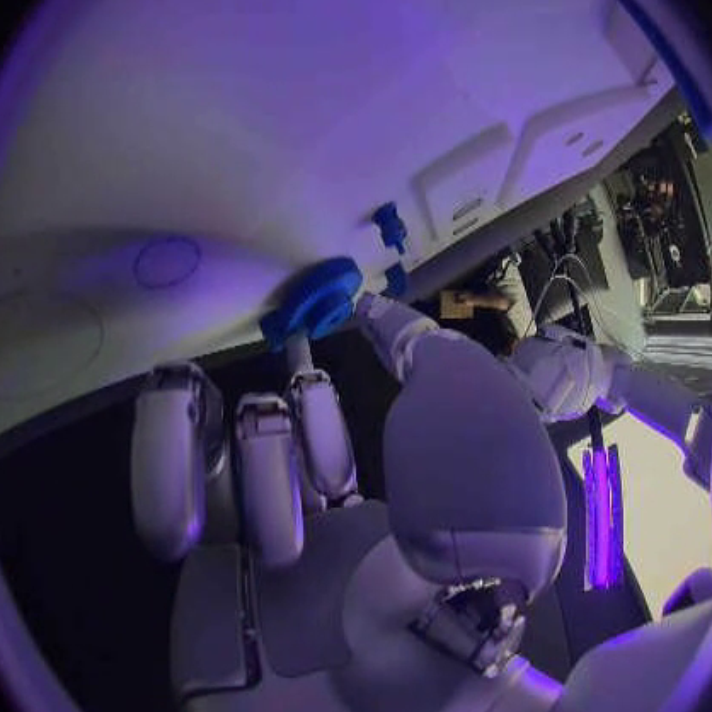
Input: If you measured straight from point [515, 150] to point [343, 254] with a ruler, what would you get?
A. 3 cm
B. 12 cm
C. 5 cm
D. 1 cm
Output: B.
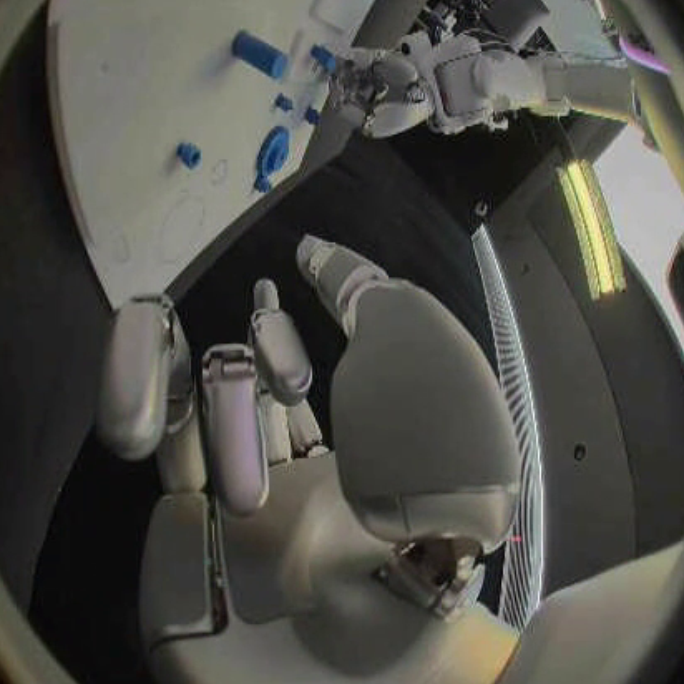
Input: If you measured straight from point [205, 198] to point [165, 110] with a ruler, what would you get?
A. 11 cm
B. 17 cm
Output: A.
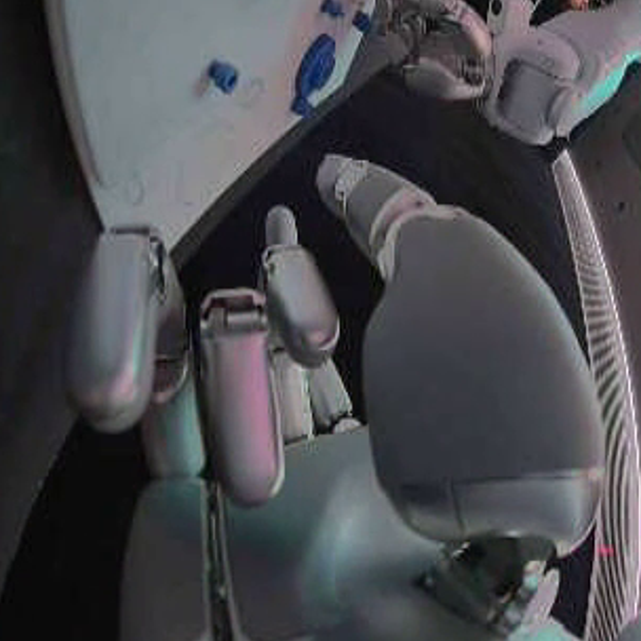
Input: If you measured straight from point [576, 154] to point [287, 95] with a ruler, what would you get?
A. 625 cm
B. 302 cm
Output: B.
